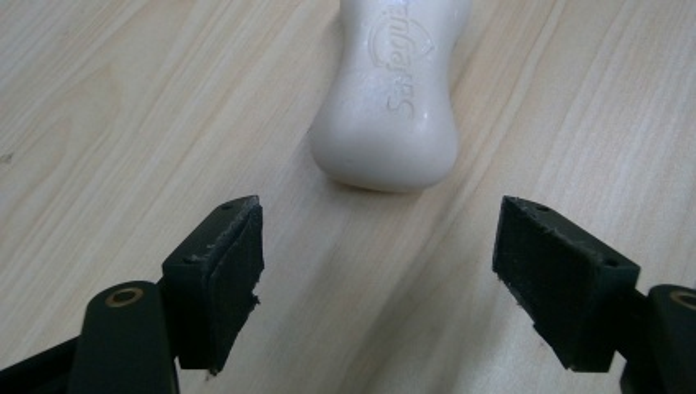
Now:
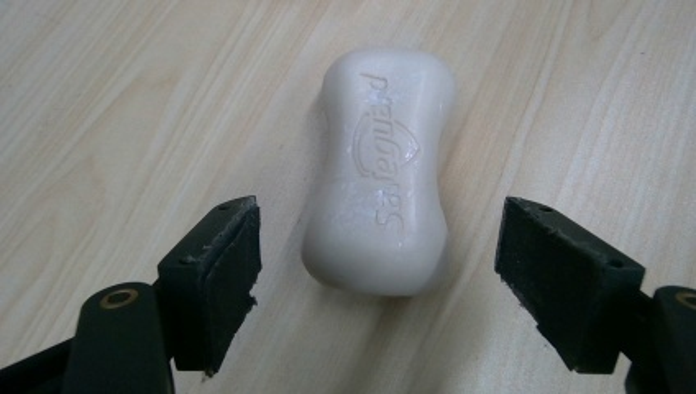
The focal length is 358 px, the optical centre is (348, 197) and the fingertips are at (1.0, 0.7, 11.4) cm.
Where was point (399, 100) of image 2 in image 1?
[416, 2]
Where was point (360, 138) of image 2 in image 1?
[376, 33]
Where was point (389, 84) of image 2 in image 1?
out of view
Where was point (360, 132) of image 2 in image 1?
[376, 28]
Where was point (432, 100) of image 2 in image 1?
[448, 5]
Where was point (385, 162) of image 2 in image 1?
[399, 55]
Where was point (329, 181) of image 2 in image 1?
[343, 72]
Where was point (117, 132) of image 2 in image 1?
[136, 42]
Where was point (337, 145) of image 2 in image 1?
[353, 40]
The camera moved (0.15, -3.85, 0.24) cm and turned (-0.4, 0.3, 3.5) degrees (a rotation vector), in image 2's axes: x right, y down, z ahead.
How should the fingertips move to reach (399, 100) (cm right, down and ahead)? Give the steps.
Same point in image 1: (416, 2)
Lens distortion: small
Corrected for the turn = (416, 2) rotated by (0.4, -0.3, -3.5) degrees = (402, -5)
Parallax in y = -5 - 100 = -105 px
Pixels from centre = -5 - 197 = -202 px
Depth = (focal length * move down - pixels from centre * move ahead) / parallax = (358 * (-3.85) - (-202) * 0.24) / (-105) = (-1378.3 - (-48.48)) / (-105) = -1329.82 / (-105) = 12.7 cm
Right of the camera = (x - centre x) * depth / focal length = (399 - 348) * 12.7 / 358 = 1.8 cm
Down from the camera = (y - centre y) * depth / focal length = (100 - 197) * 12.7 / 358 = -3.4 cm
Offset = (right, down, depth) - fingertips = (1.8, -3.4, 12.7) - (1.0, 0.7, 11.4) = (0.8, -4.1, 1.3) cm
Would closing now pinch that exact spot? no
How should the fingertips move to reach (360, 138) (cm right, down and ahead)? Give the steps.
Same point in image 1: (376, 33)
Lens distortion: small
Corrected for the turn = (376, 33) rotated by (0.4, -0.3, -3.5) degrees = (364, 29)
Parallax in y = 29 - 138 = -109 px
Pixels from centre = 29 - 197 = -168 px
Depth = (focal length * move down - pixels from centre * move ahead) / parallax = (358 * (-3.85) - (-168) * 0.24) / (-109) = (-1378.3 - (-40.32)) / (-109) = -1337.98 / (-109) = 12.3 cm
Right of the camera = (x - centre x) * depth / focal length = (360 - 348) * 12.3 / 358 = 0.4 cm
Down from the camera = (y - centre y) * depth / focal length = (138 - 197) * 12.3 / 358 = -2.0 cm
Offset = (right, down, depth) - fingertips = (0.4, -2.0, 12.3) - (1.0, 0.7, 11.4) = (-0.6, -2.7, 0.9) cm
Would closing now pinch that exact spot? no
